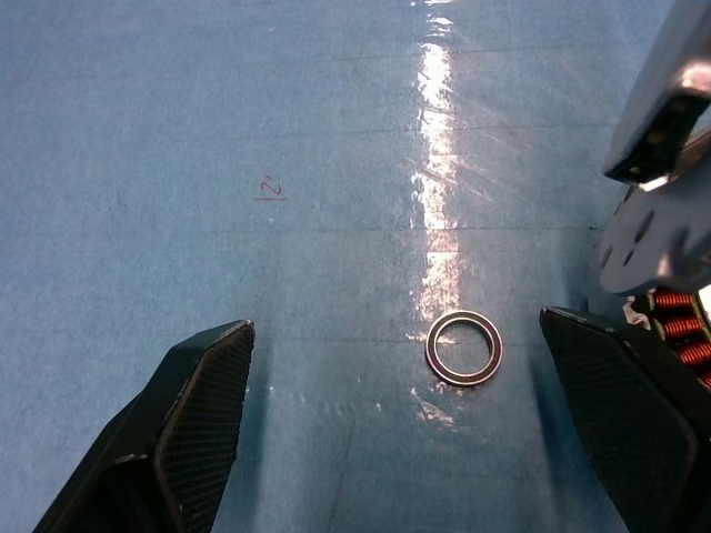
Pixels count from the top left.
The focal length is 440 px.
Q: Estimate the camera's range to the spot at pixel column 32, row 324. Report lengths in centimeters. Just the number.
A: 14.5
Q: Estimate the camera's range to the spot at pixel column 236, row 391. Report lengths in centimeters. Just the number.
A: 9.2
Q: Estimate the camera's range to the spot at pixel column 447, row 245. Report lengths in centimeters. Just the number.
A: 13.6
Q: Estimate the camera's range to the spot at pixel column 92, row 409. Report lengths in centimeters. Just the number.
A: 13.0
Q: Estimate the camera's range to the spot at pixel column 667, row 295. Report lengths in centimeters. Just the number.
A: 10.0
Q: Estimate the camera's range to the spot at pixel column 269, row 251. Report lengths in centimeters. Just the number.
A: 14.4
